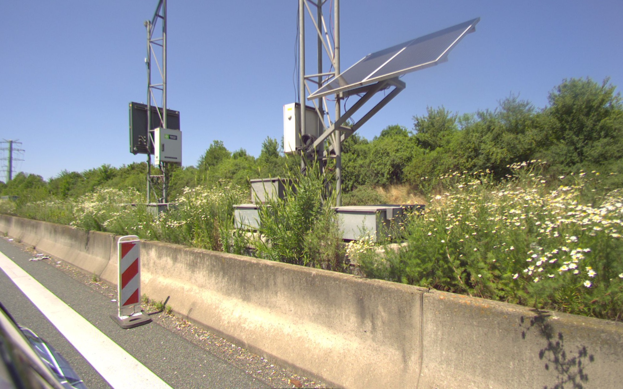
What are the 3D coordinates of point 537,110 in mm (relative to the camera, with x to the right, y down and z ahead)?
(16811, -5864, 23600)

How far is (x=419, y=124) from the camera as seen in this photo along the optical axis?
30.4 meters

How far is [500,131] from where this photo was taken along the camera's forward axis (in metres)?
24.0

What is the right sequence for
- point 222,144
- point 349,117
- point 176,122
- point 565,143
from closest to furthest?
point 349,117, point 176,122, point 565,143, point 222,144

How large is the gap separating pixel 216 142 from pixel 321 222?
2816 inches

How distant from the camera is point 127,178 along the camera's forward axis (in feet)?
239

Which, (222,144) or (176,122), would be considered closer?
(176,122)

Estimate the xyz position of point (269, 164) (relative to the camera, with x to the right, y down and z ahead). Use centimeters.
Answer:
(-504, -375, 4354)

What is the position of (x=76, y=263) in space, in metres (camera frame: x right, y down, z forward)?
(-4.97, 1.48, 6.97)

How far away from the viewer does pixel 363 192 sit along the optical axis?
29.4 metres

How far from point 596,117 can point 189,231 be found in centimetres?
2605

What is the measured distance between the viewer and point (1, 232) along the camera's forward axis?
1353cm

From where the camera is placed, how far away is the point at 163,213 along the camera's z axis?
20.2 feet

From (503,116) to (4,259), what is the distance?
29338mm

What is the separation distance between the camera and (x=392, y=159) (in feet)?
95.1

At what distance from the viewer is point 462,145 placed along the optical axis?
25.9 metres

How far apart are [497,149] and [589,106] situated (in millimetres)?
5684

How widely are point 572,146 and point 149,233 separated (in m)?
25.9

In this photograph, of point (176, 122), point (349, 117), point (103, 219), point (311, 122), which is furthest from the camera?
point (176, 122)

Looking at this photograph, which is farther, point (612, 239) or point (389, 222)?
point (389, 222)

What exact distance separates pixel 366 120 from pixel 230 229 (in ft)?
7.15

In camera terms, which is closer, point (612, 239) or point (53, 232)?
point (612, 239)

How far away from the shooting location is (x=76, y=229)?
7664 mm
